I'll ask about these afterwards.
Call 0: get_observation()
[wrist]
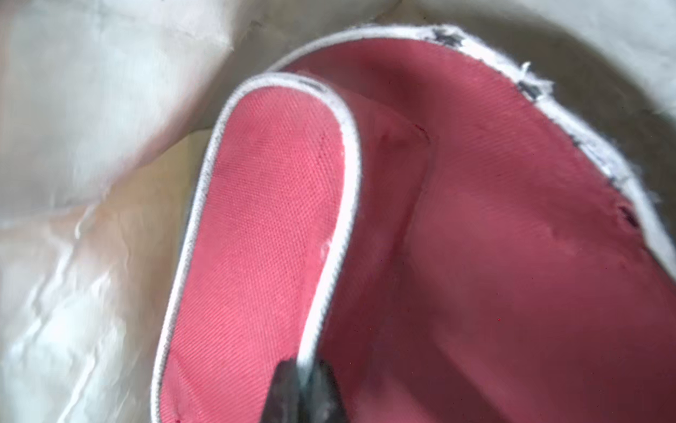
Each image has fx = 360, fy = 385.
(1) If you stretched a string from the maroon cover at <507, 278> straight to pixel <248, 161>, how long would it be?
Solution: 8.5 cm
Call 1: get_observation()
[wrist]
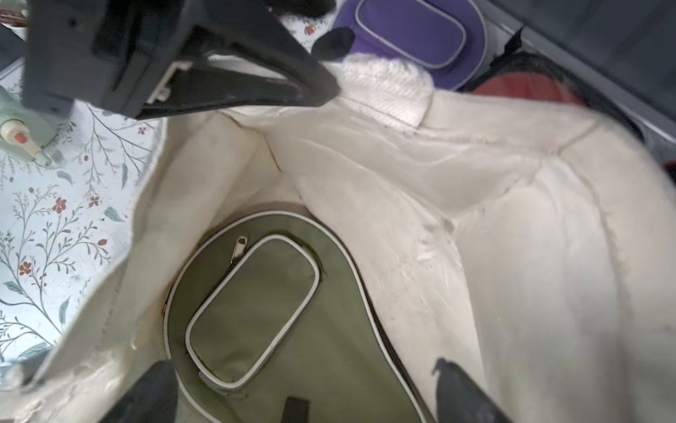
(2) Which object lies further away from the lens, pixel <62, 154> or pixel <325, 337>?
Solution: pixel <62, 154>
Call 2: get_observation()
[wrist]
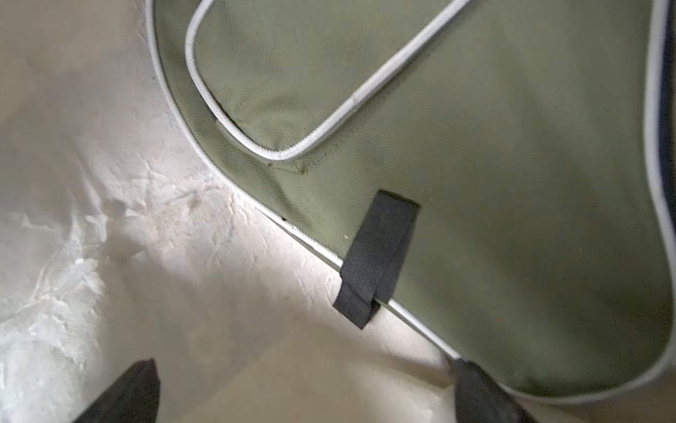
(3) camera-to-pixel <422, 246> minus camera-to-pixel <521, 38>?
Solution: 3.6 cm
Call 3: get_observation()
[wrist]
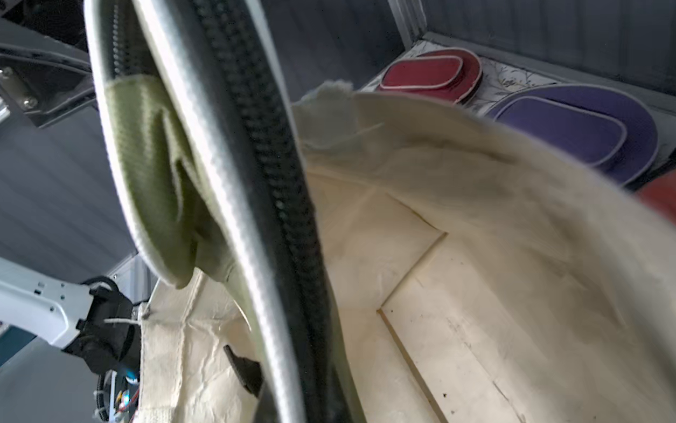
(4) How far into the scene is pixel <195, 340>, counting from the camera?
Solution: 25.2 cm
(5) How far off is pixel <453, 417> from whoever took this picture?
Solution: 35.7 cm
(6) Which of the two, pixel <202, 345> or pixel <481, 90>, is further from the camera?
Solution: pixel <481, 90>
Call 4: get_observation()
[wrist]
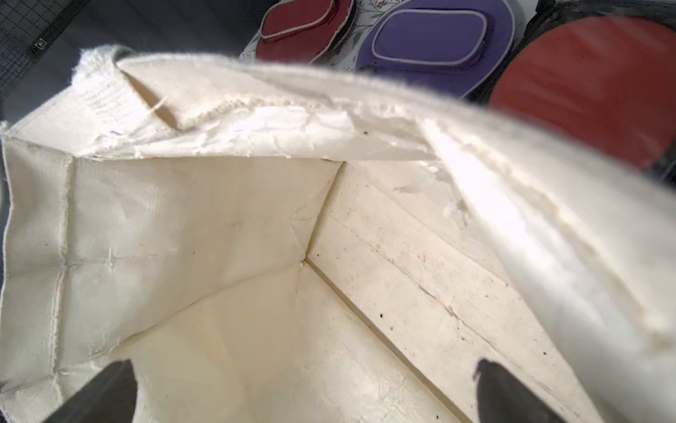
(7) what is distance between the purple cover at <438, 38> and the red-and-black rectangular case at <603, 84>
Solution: 18.9 cm
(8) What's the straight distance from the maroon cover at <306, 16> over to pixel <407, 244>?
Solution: 41.1 cm
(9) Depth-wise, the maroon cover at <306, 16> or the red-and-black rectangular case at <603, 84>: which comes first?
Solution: the red-and-black rectangular case
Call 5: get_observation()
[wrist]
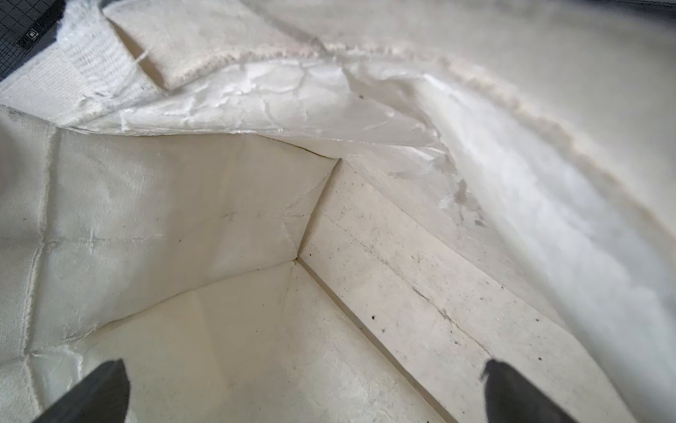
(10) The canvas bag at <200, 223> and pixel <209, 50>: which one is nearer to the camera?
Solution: pixel <209, 50>
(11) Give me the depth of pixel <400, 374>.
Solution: 34.0 cm
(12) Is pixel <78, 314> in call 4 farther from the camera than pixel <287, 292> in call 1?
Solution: no
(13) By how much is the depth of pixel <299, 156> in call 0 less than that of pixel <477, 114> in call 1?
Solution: 4.1 cm
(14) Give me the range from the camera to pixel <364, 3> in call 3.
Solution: 75.5 cm
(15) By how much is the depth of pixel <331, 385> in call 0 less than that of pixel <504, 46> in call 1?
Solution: 37.3 cm
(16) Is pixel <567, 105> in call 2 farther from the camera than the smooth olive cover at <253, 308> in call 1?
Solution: no
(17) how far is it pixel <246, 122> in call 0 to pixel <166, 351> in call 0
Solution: 7.7 cm
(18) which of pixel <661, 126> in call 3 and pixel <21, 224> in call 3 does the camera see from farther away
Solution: pixel <21, 224> in call 3
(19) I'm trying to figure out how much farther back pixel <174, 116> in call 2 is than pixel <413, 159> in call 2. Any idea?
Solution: 4.4 cm
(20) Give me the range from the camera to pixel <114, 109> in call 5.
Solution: 12.4 cm
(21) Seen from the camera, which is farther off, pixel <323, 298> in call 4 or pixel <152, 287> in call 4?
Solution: pixel <323, 298> in call 4
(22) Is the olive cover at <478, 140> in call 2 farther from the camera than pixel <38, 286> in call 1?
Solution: no
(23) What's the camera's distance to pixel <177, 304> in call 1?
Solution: 34.7 cm
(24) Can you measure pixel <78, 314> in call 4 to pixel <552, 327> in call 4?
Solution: 23.9 cm
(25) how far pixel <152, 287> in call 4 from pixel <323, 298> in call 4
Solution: 17.4 cm
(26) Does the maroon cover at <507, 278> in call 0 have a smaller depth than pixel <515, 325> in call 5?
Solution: yes
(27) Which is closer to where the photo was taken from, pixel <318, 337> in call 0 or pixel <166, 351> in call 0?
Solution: pixel <318, 337> in call 0
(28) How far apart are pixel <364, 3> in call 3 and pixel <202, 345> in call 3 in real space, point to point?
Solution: 72.7 cm
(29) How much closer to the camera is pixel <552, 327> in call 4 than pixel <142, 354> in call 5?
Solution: 17.6 cm
